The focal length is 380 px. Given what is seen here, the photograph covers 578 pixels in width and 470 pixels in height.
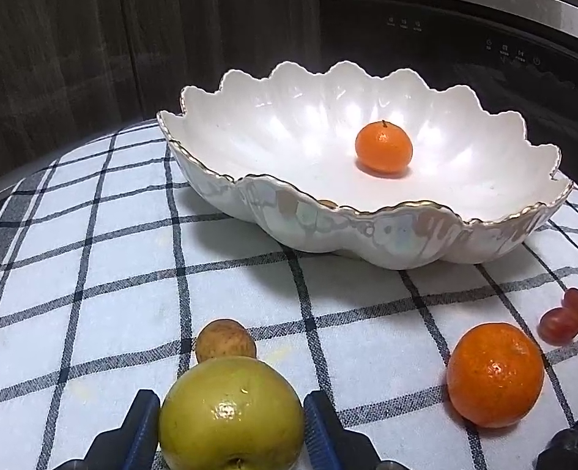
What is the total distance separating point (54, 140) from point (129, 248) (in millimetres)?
424

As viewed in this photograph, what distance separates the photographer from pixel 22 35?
390 millimetres

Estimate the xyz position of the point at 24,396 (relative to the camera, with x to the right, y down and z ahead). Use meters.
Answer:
(-0.122, 0.071, 0.131)

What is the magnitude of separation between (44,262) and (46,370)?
92 mm

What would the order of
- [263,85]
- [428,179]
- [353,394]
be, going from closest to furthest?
[353,394]
[428,179]
[263,85]

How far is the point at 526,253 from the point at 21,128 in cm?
63.4

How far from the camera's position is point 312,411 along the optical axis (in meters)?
0.10

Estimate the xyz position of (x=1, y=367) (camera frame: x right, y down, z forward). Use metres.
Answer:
(-0.146, 0.063, 0.142)

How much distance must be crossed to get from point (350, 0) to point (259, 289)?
0.68 meters

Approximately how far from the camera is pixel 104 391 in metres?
0.14

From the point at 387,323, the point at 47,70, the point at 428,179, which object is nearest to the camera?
the point at 387,323

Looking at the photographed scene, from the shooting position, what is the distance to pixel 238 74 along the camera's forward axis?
1.069 feet

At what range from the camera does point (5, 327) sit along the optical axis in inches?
6.40

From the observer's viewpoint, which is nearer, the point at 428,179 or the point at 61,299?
the point at 61,299

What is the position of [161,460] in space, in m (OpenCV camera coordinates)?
(-0.046, 0.084, 0.117)

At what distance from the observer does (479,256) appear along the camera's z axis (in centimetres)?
17.7

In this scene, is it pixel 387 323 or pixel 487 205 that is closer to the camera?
pixel 387 323

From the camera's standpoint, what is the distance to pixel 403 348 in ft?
0.55

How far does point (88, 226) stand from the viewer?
9.52 inches

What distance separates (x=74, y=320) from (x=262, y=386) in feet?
0.41

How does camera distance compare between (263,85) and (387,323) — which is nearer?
(387,323)

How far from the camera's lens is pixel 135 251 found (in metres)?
0.22

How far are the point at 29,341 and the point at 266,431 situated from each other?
144 mm
